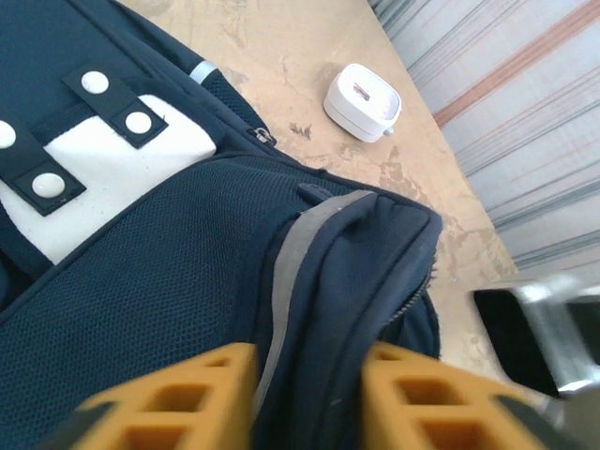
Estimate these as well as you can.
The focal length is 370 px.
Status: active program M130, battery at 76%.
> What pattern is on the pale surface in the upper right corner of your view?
It has stripes, including a reddish-brown one.
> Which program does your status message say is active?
The active program is M130.
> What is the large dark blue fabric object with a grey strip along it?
A backpack or bag
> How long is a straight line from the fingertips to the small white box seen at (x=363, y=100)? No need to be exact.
0.42 m
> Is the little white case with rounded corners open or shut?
Shut
